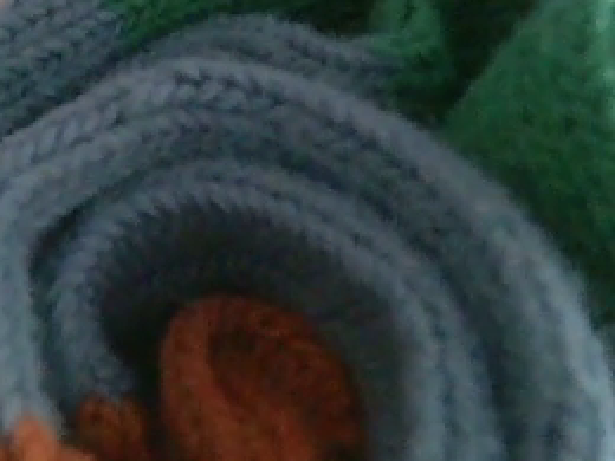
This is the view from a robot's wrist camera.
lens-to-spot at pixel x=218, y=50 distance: 7.2 cm.
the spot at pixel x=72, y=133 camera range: 6.4 cm.
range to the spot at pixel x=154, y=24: 7.3 cm.
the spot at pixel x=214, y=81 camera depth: 6.5 cm.
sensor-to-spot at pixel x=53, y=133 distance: 6.4 cm.
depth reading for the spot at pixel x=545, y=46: 6.5 cm.
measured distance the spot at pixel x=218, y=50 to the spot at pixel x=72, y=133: 1.5 cm.
